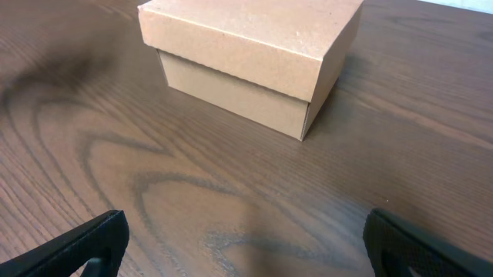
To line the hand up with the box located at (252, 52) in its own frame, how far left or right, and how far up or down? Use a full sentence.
The alignment correction needed for the box located at (252, 52) in the gripper's frame is 0.6 cm to the right and 4.9 cm up.

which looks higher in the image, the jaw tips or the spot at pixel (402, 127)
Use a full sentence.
In the image, the spot at pixel (402, 127) appears higher than the jaw tips.

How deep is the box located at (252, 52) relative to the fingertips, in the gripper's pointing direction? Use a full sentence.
Ignoring sideways offset, the box located at (252, 52) is ahead of the fingertips along the gripper's axis by 15.1 cm.

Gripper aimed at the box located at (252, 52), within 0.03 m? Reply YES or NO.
NO

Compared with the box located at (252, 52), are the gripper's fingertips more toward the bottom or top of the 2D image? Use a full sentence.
The gripper's fingertips are nearer the bottom of the 2D image than the box located at (252, 52).

